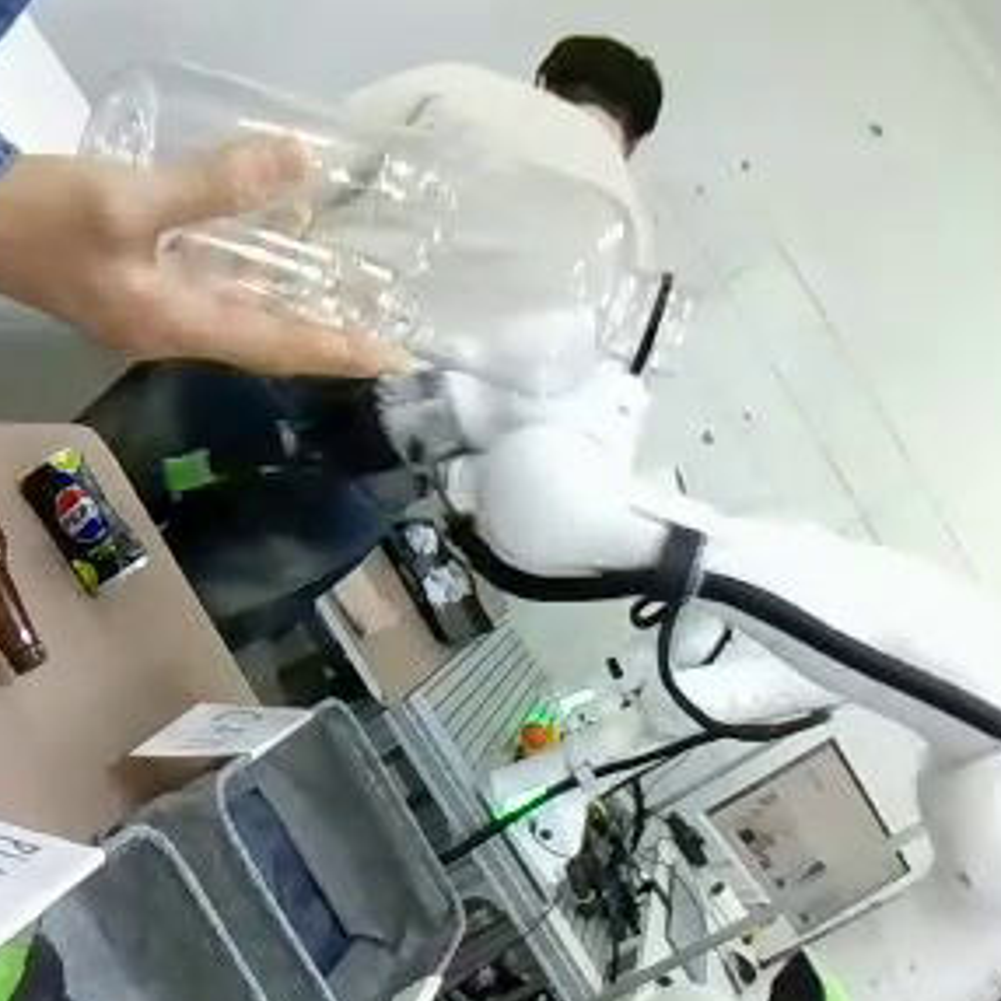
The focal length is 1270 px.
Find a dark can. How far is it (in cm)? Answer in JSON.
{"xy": [82, 512], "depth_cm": 97.8}
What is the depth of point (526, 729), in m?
2.470
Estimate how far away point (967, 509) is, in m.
3.138
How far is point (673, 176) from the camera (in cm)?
322.1
